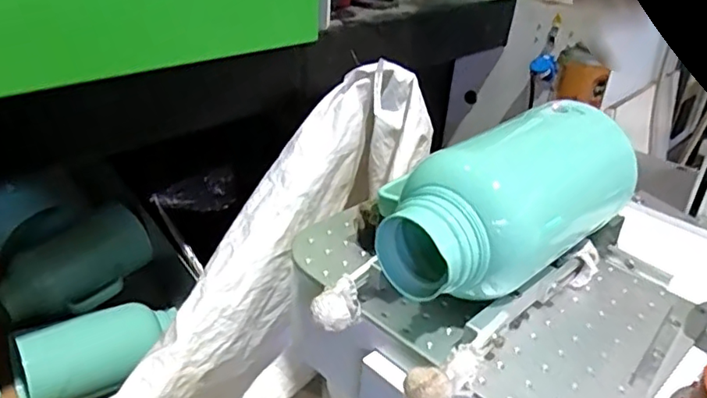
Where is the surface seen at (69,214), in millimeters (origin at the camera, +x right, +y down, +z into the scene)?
(-447, 24, 913)

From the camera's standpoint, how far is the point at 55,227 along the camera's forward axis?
3.021ft

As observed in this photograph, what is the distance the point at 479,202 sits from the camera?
454 millimetres

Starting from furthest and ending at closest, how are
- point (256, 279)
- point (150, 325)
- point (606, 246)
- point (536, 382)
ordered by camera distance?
point (150, 325), point (256, 279), point (606, 246), point (536, 382)

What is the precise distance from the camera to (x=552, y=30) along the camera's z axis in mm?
1303

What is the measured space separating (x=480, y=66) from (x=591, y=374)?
1045 mm

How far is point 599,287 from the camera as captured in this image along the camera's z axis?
0.55 meters

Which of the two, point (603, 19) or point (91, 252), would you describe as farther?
point (603, 19)

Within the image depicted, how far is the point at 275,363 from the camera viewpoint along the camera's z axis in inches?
39.29

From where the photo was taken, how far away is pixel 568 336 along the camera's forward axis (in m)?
0.48

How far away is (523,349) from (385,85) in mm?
518

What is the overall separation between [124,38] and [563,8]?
102.3cm

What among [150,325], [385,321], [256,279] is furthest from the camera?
[150,325]

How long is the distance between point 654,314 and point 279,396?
0.66 metres

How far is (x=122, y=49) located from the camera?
1.897 feet

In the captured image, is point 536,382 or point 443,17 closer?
point 536,382

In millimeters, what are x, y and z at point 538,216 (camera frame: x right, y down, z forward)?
(150, 14, 470)

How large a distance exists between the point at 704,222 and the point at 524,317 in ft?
1.04

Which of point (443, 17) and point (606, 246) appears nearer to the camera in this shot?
point (606, 246)

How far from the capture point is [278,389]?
0.99m

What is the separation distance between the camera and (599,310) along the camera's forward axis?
1.695 feet

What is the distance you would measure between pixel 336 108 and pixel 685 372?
0.57 metres

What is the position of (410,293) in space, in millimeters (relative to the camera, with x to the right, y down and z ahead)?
(45, 74, 460)
